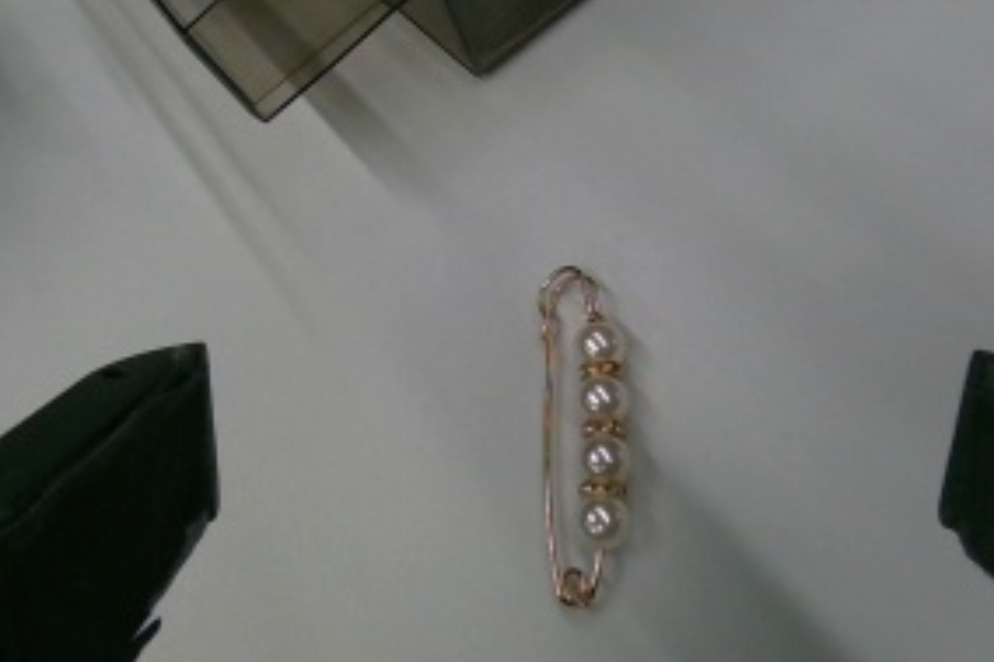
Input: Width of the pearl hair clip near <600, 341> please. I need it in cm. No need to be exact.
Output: 2 centimetres
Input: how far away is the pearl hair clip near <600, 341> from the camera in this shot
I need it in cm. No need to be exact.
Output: 17 centimetres
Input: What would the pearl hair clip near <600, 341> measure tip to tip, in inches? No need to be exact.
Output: 3 inches
